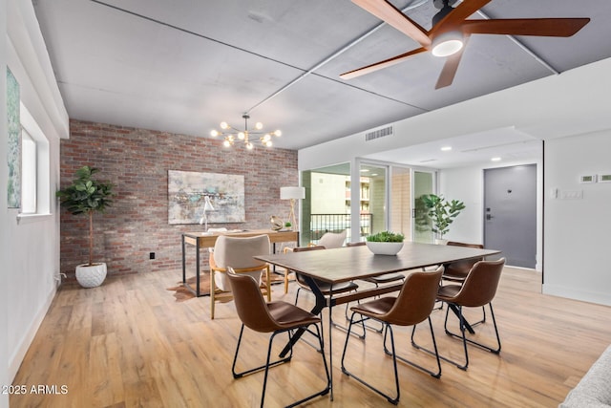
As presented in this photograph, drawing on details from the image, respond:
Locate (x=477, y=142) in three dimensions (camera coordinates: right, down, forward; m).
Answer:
(2.54, -0.90, 4.64)

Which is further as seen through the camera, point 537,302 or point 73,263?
point 73,263

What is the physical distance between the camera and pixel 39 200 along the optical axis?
4.04m

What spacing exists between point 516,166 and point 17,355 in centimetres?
759

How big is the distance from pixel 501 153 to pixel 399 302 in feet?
15.3

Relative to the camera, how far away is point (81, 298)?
158 inches

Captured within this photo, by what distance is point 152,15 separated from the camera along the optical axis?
2342mm

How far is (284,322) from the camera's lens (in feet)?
6.24

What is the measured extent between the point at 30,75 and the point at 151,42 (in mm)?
986

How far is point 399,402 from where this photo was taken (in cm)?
186

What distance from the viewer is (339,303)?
7.47 ft

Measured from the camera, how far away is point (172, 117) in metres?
4.89

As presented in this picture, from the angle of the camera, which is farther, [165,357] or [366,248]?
[366,248]

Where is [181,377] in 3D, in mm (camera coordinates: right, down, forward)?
(-842, 1183, 2141)

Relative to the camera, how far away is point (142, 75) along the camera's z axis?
3.35 metres

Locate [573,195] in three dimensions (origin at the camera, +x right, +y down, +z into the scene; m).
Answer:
(3.32, -0.11, 3.89)

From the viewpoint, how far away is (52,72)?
3199 mm

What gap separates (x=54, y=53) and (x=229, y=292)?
3.17 metres

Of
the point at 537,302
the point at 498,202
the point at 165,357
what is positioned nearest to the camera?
the point at 165,357

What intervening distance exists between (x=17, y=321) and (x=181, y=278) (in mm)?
2734

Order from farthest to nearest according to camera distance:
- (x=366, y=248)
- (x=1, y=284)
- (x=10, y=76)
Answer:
1. (x=366, y=248)
2. (x=10, y=76)
3. (x=1, y=284)

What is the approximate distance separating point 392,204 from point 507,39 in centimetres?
429
